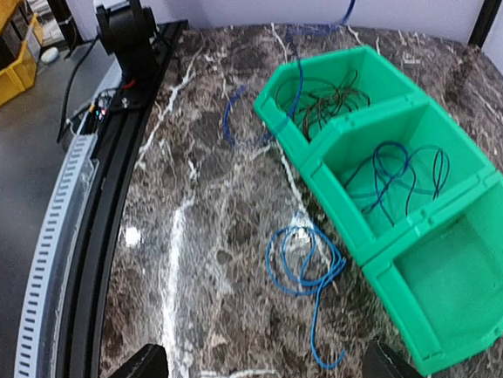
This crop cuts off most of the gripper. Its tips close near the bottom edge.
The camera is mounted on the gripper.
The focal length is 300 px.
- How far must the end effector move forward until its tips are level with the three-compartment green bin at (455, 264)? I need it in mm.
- 168 mm.
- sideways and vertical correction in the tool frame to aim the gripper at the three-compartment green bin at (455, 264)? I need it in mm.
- 212 mm right, then 88 mm down.
